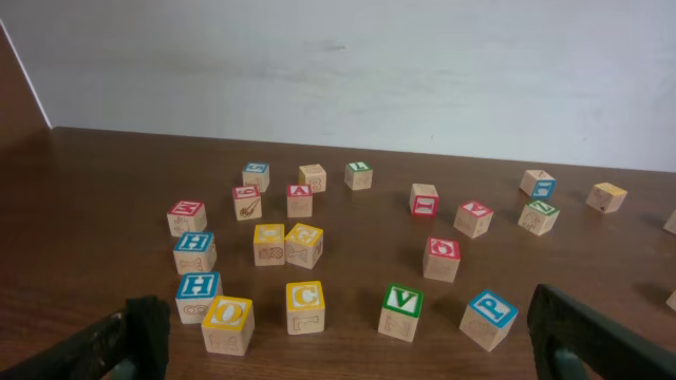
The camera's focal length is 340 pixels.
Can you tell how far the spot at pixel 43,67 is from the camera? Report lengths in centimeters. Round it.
58 centimeters
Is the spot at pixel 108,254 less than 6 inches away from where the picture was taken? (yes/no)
No
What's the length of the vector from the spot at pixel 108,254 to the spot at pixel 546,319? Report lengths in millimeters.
397 millimeters
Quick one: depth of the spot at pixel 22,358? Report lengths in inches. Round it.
10 inches
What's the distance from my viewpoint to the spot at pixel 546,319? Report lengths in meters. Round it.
0.08 meters
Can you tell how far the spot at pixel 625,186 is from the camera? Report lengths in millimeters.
558 millimeters
